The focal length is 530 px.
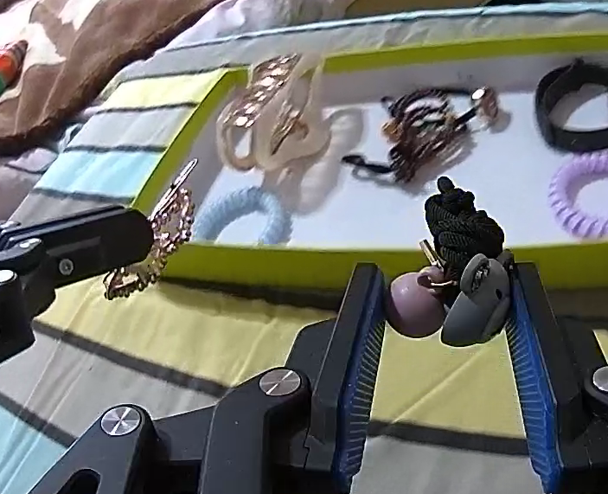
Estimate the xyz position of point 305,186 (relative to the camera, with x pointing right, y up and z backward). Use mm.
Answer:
(1, 32, -287)

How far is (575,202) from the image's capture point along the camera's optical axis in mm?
217

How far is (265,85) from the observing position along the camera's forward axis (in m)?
0.284

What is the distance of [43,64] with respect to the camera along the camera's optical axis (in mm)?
784

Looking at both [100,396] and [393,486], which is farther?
[100,396]

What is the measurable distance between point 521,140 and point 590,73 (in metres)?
0.062

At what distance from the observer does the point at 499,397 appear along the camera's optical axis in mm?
179

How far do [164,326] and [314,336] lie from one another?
178 mm

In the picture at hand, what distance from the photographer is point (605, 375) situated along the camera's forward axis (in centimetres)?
7.3

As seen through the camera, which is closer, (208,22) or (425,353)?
(425,353)

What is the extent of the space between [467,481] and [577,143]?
6.58 inches

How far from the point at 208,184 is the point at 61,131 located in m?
0.397

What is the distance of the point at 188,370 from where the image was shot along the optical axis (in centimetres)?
23.7

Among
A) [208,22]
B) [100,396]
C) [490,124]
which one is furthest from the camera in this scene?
[208,22]

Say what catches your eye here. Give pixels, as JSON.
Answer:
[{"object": "black band", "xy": [584, 103]}, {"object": "purple coil band", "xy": [607, 192]}]

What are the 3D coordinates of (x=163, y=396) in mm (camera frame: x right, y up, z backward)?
(-66, -69, -232)

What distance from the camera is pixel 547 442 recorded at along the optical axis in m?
0.069

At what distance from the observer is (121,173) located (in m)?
0.368
